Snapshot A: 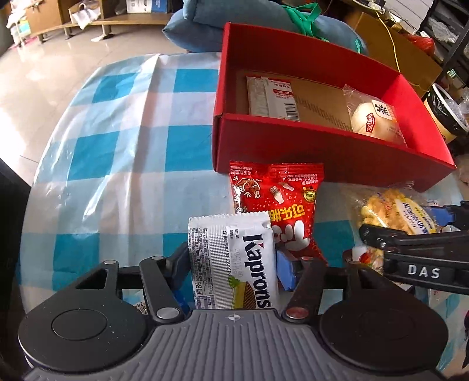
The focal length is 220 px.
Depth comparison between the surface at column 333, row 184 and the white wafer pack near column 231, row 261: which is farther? The surface at column 333, row 184.
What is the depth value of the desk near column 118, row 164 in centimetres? 18.0 cm.
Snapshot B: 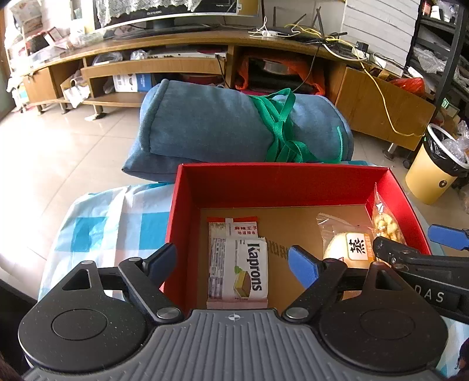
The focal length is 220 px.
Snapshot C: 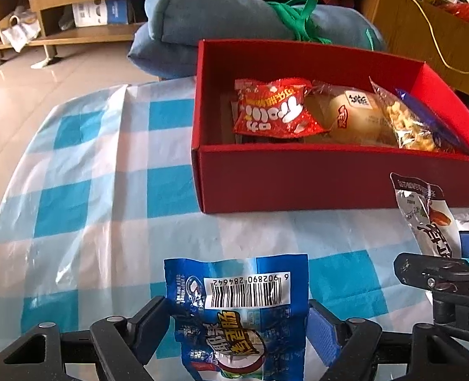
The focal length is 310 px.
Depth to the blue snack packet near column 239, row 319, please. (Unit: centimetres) 12.7 cm.
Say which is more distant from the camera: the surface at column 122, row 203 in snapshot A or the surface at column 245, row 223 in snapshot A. The surface at column 122, row 203 in snapshot A.
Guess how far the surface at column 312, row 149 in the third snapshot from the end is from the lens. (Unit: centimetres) 15.5 cm.
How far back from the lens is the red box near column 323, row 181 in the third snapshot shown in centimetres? 22.0 cm.
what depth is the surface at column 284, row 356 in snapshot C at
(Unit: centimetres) 12.6 cm.
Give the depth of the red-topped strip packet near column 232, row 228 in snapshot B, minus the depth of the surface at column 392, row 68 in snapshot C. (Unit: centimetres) -7.9 cm.
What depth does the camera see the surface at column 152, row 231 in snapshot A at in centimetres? 16.2 cm.
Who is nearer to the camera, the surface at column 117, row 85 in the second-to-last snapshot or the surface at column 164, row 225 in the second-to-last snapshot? The surface at column 164, row 225 in the second-to-last snapshot.
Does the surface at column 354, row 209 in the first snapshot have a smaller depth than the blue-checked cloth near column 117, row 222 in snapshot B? Yes.
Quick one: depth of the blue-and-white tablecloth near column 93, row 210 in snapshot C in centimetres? 24.3 cm.
